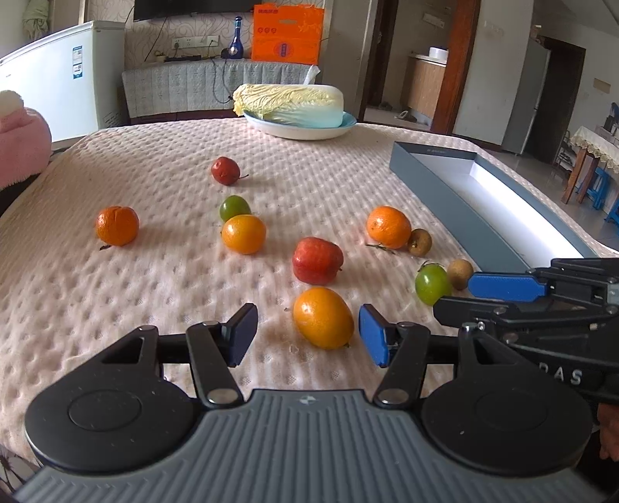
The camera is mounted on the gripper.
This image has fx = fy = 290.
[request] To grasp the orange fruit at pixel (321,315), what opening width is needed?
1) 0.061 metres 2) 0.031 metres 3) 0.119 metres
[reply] 2) 0.031 metres
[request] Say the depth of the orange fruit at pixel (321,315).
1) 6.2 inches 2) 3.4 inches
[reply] 1) 6.2 inches
